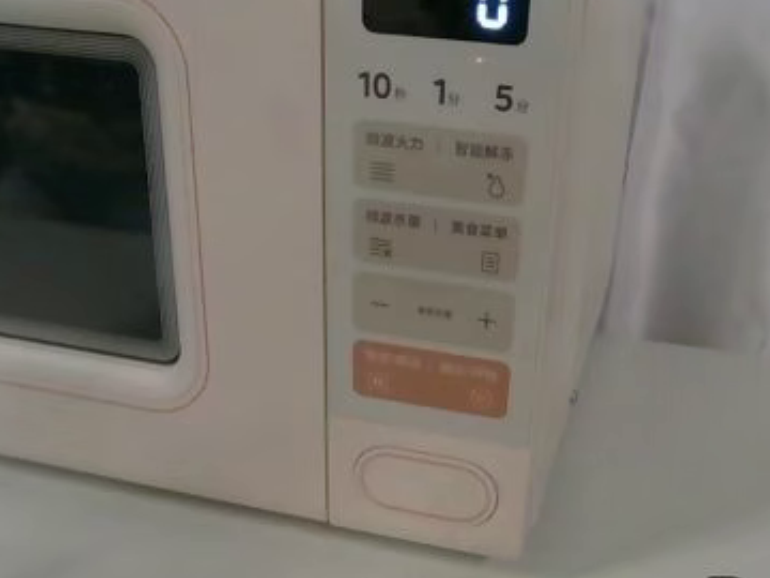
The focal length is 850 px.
Give the true size of the button along its longest axis. Answer: 2.2 inches
So how far away from us is the button in this picture? Answer: 12.8 inches
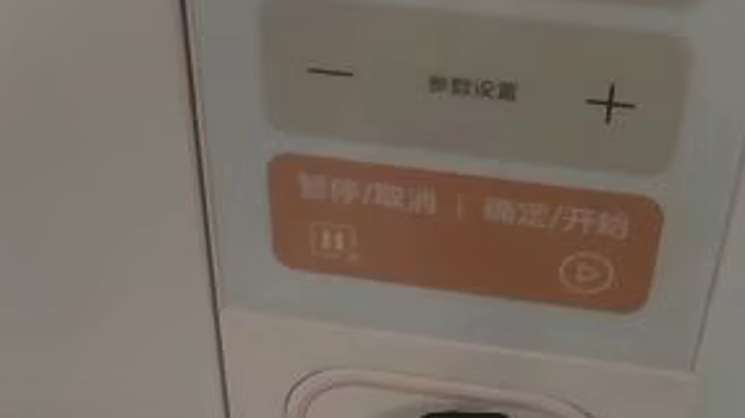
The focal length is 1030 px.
Give the true size of the orange rectangular key along its longest axis. Answer: 2.3 inches
So how far away from us is the orange rectangular key in this picture? Answer: 6.1 inches
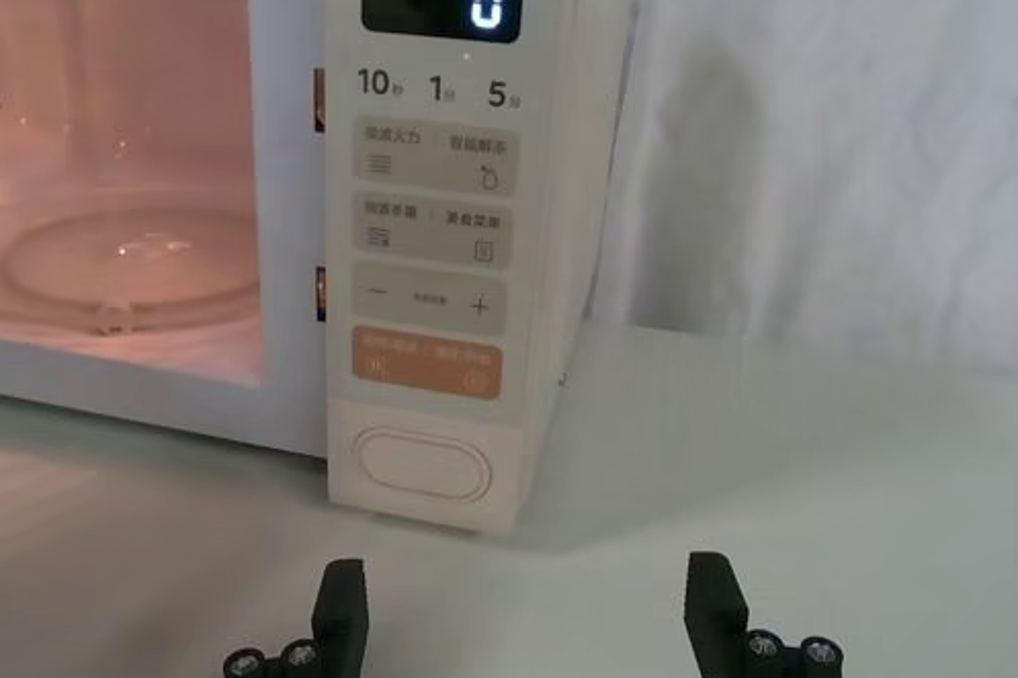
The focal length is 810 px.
Give the true size of the wide cream button along its longest axis. Answer: 2.3 inches
So how far away from us is the orange key in this picture? Answer: 12.0 inches
